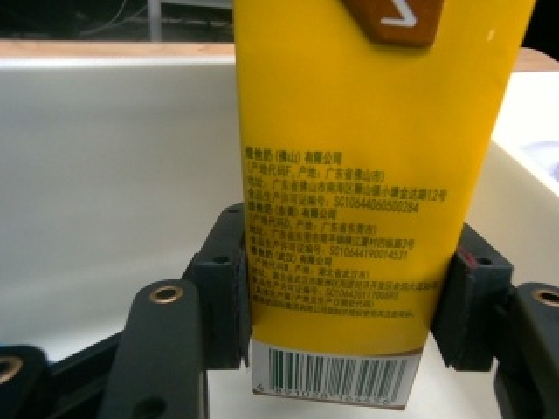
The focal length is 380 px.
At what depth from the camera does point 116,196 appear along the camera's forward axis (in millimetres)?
124

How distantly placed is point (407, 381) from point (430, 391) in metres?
0.053

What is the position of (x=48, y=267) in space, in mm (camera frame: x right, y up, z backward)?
(-78, -20, -131)

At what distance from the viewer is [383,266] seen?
0.252 ft

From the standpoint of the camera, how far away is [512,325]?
6.5cm

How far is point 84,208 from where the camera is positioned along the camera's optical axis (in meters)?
0.122

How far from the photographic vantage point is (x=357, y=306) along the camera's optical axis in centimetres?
8.2

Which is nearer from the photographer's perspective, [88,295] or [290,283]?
[290,283]

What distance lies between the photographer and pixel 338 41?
0.193ft

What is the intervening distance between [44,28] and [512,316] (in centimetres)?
165.1

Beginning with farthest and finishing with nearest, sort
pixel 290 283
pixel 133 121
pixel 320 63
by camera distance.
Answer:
pixel 133 121, pixel 290 283, pixel 320 63

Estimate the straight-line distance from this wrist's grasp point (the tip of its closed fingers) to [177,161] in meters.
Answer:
0.055

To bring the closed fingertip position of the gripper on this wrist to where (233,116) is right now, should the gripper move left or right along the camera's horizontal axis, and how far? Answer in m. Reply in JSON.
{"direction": "left", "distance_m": 0.030}

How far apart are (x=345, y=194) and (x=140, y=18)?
70.63 inches

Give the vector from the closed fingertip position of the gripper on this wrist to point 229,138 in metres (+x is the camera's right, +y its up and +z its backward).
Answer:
(-0.032, 0.031, -0.014)

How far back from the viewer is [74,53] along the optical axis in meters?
0.284

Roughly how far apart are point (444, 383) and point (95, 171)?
13.8 cm

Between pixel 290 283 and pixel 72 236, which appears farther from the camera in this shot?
pixel 72 236

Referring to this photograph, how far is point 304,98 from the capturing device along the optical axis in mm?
63

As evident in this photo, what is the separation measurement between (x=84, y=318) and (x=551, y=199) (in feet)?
0.486

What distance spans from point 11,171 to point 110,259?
0.154ft

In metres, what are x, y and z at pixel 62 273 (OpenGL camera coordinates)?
(-0.075, -0.022, -0.135)

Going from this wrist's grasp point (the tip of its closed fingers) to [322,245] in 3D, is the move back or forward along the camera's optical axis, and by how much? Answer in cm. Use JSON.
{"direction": "back", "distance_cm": 3.7}

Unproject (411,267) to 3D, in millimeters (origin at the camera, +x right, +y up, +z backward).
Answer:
(27, -12, -76)

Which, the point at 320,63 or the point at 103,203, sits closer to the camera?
the point at 320,63

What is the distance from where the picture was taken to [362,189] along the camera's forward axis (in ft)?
0.227

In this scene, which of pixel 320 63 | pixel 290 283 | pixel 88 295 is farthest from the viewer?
pixel 88 295
